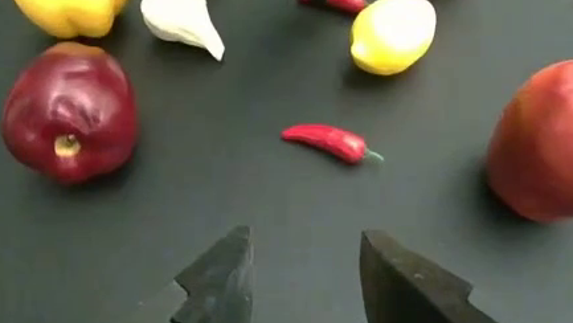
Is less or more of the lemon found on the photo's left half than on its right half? Less
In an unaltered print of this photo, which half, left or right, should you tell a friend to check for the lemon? Right
